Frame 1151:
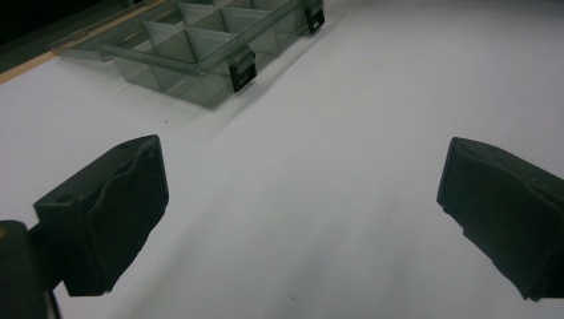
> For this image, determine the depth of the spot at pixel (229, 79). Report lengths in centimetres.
The camera is 22.9 cm from the spot at pixel (229, 79).
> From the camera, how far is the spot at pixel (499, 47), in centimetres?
24.9 cm from the camera.
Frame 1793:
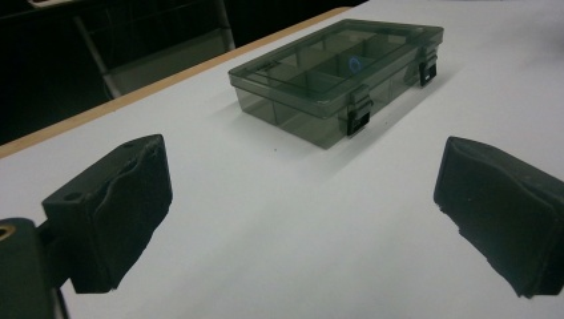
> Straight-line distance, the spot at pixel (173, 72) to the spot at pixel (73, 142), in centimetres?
Close to 154.4 cm.
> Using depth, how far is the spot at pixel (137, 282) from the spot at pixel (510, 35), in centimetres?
My estimate is 52.4 cm.
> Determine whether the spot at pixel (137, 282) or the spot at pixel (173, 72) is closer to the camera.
Looks like the spot at pixel (137, 282).
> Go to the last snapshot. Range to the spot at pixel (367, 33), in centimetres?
35.3 cm from the camera.
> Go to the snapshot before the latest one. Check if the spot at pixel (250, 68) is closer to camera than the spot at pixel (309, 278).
no
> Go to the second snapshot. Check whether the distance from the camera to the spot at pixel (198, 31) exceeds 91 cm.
yes
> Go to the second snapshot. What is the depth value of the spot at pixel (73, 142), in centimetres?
Somewhere near 32.4 cm.
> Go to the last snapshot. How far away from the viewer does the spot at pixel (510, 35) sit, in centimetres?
I'd say 39.8 cm.
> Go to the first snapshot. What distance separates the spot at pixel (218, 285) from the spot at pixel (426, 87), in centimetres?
About 20.2 cm, straight-line.
